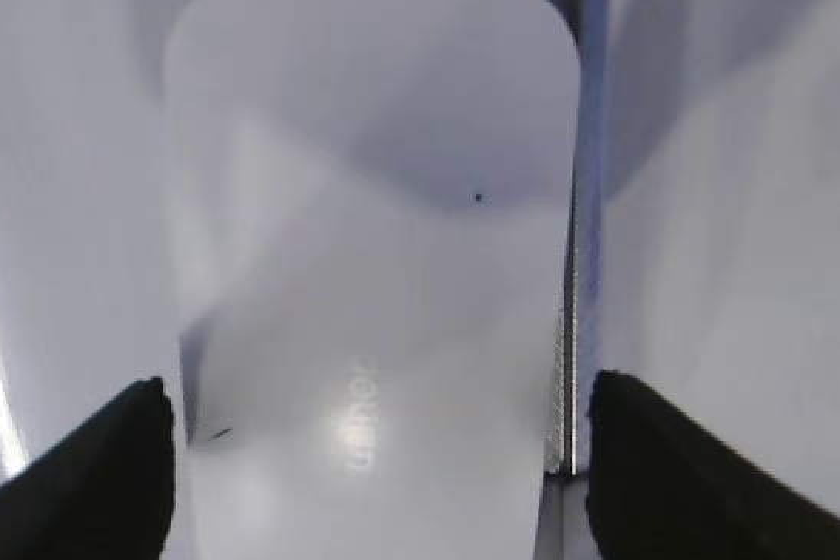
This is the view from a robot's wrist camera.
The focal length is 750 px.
<question>Please report the distance between the fingertips and the eraser. Roughly is fine.</question>
<answer>24 mm.</answer>
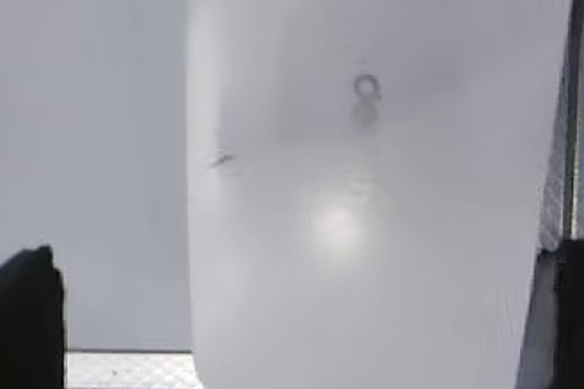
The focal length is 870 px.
<question>Please report the distance between the fingertips and the white eraser.
(A) 22 mm
(B) 75 mm
(C) 41 mm
(D) 12 mm</question>
<answer>C</answer>
